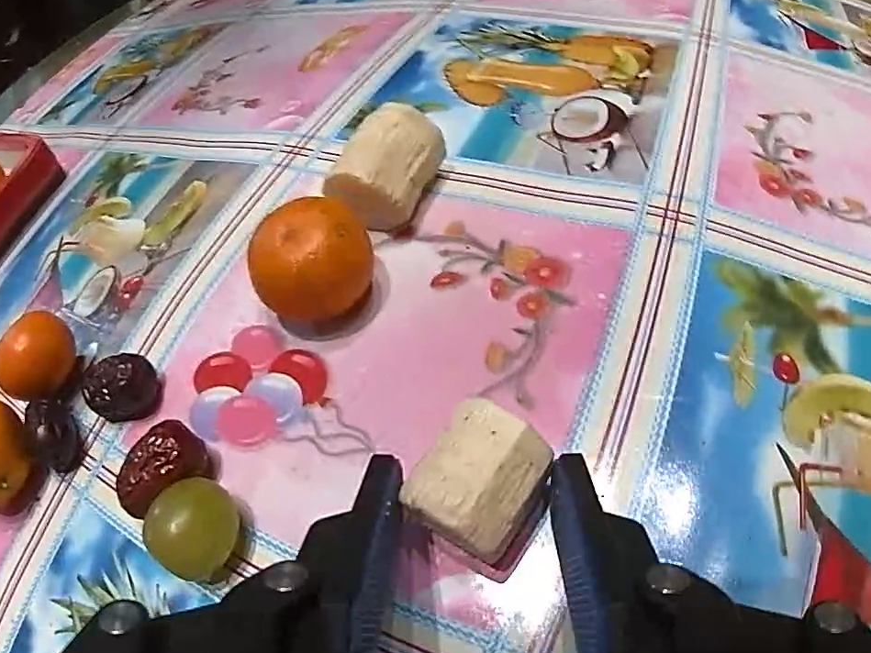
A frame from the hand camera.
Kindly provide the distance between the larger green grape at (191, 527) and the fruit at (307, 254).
approximately 7.6 centimeters
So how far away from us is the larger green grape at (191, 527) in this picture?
approximately 11.2 centimeters
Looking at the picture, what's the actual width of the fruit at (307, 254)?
approximately 3.5 centimeters
